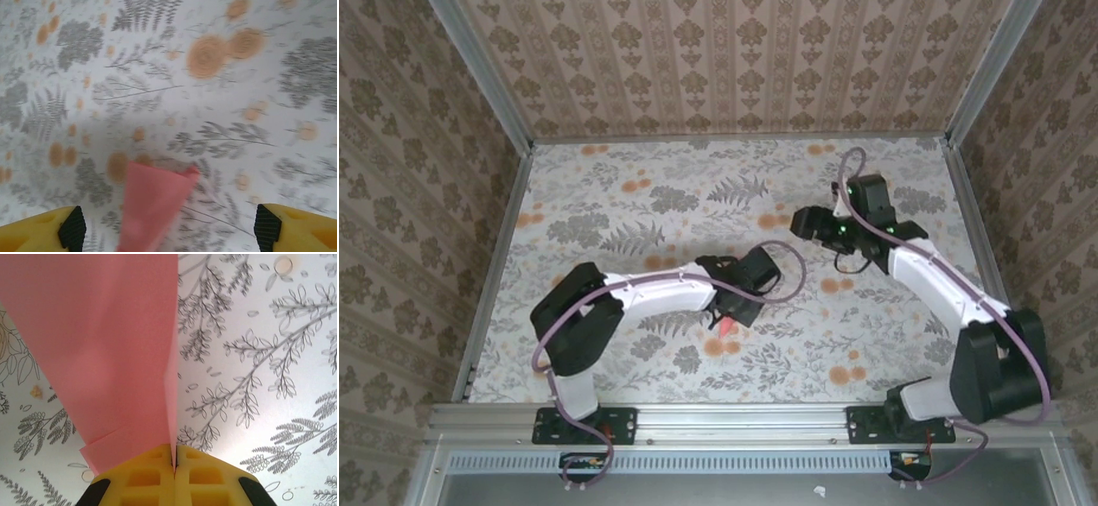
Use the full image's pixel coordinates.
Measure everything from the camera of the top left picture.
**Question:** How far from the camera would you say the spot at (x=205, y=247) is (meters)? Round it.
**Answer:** Around 0.24 meters

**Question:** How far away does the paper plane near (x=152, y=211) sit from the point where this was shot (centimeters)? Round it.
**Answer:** Around 27 centimeters

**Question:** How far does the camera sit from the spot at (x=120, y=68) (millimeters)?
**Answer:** Around 337 millimeters

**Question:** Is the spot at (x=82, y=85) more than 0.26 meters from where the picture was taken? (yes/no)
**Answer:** Yes

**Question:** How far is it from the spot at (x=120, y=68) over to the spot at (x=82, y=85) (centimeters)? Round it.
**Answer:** Around 8 centimeters

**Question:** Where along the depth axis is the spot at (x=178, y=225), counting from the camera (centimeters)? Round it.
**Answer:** Around 26 centimeters

